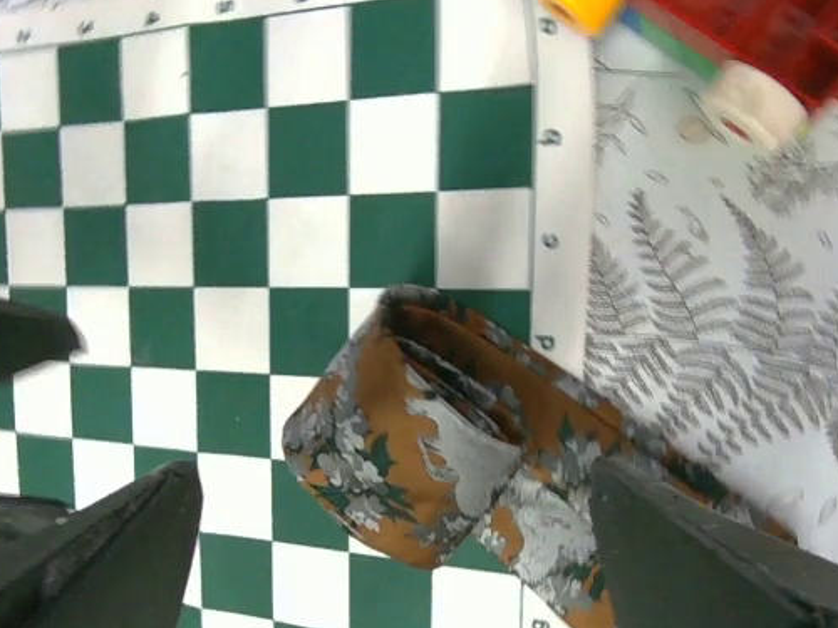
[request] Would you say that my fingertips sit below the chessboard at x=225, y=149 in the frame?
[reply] Yes.
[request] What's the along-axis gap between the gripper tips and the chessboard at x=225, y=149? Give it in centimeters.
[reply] 19.2 centimeters forward.
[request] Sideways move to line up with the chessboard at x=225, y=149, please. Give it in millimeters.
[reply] 73 millimeters to the left, more or less.
